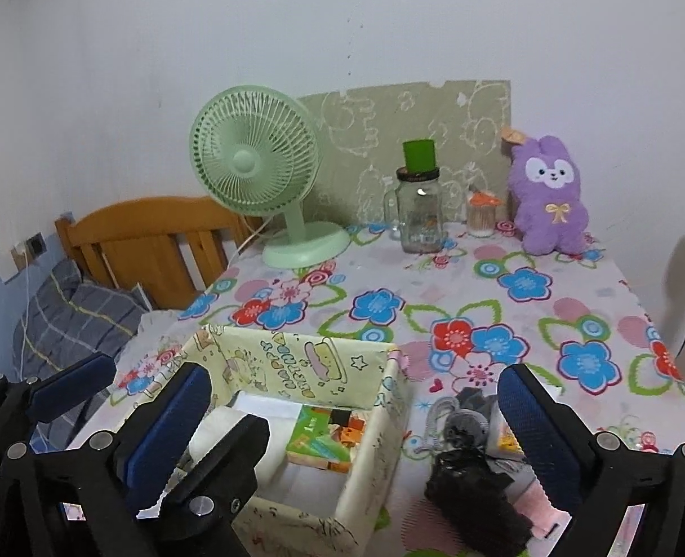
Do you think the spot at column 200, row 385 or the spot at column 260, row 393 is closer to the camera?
The spot at column 200, row 385
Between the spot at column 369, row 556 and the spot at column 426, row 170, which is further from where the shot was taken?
The spot at column 426, row 170
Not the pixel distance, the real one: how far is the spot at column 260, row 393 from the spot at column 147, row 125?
0.776 meters
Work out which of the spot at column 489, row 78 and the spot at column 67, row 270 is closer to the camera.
The spot at column 489, row 78
